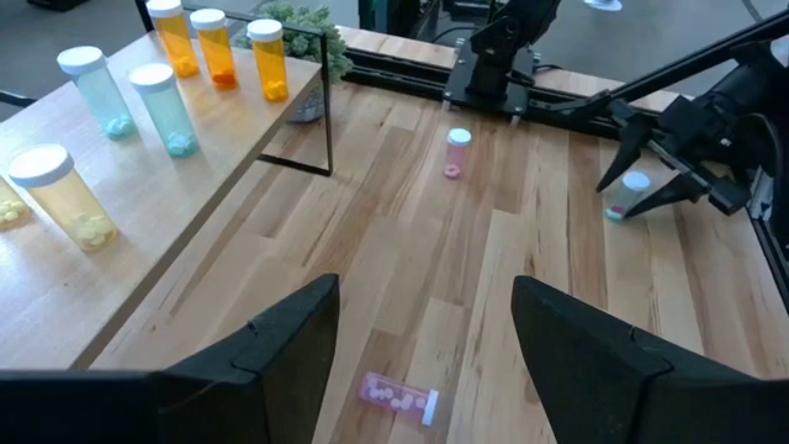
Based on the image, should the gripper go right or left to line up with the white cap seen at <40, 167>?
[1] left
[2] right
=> [1] left
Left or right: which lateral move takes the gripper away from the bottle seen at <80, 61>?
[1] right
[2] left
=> [1] right
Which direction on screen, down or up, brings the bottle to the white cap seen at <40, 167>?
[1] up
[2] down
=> [2] down
